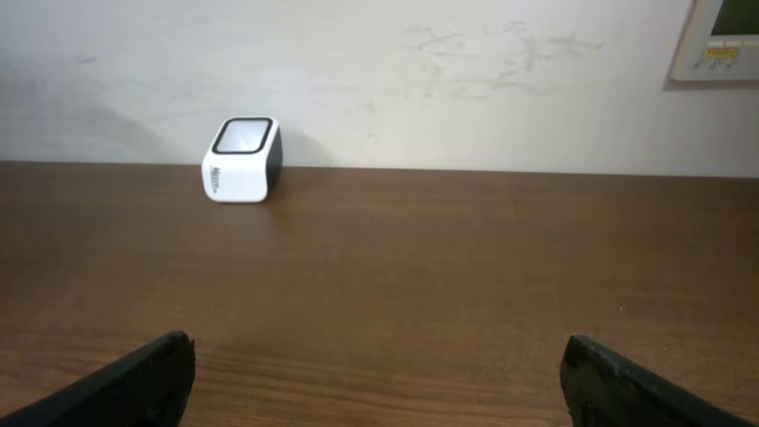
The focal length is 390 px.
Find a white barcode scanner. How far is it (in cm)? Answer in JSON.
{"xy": [241, 167], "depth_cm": 51.1}
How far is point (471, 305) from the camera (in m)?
0.349
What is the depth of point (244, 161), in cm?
51.2
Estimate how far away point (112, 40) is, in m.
0.583
